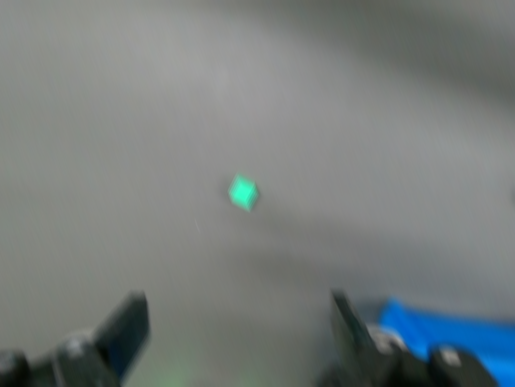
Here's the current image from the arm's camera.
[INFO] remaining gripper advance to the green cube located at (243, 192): 40.8 cm
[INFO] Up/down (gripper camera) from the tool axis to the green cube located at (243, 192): up
